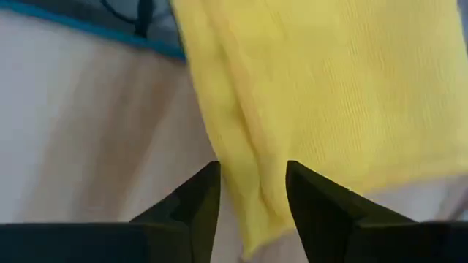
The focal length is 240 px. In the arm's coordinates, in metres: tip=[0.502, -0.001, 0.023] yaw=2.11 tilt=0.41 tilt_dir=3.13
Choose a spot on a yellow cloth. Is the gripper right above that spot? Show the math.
Yellow cloth: at (330, 77)
Spot straight below the gripper: (248, 168)
Offset right in the picture ≈ 0.047 m
Offset up in the picture ≈ 0.049 m
Picture right, in the arm's axes = (cos(yaw), sin(yaw)) = (cos(2.11), sin(2.11)) = (-0.513, 0.858)
Picture up, in the arm's axes = (-sin(yaw), cos(yaw)) = (-0.858, -0.513)
Move = offset right × picture right + offset up × picture up = 0.047 × (-0.513, 0.858) + 0.049 × (-0.858, -0.513) = (-0.066, 0.015) m
Target = tip + move = (0.502, -0.001) + (-0.066, 0.015) = (0.436, 0.014) m
Distance to move = √((-0.066)² + 0.015²) = 0.068 m
Lined up (within 0.02 m)? 0.068 ≥ 0.02, so no
